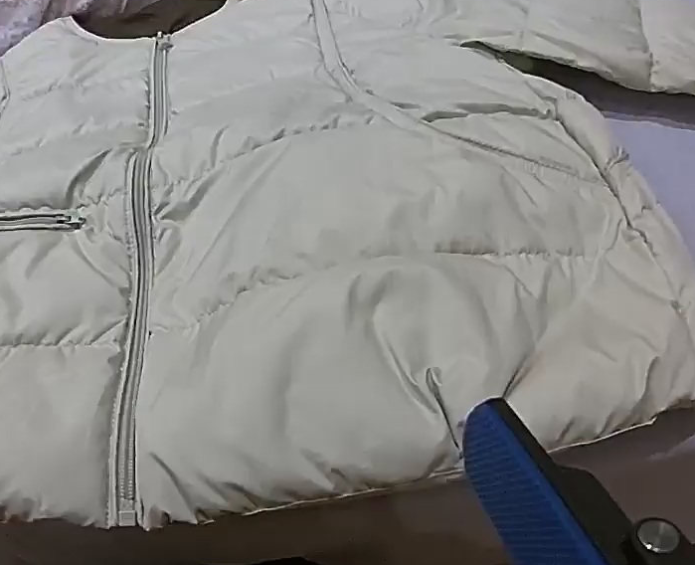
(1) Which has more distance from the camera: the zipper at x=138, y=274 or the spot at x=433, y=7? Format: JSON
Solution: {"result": "spot at x=433, y=7"}
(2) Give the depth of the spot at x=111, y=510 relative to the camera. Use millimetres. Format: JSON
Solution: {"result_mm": 234}
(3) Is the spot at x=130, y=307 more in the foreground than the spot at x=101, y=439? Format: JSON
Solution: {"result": false}
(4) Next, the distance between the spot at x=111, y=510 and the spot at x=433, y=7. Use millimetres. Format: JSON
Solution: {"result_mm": 428}
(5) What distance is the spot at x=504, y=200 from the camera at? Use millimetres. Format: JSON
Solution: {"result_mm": 301}
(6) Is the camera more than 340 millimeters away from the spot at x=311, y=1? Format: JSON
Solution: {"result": true}
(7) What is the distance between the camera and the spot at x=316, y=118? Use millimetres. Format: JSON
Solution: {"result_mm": 357}
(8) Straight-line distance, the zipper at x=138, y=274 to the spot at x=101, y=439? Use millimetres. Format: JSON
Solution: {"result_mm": 105}
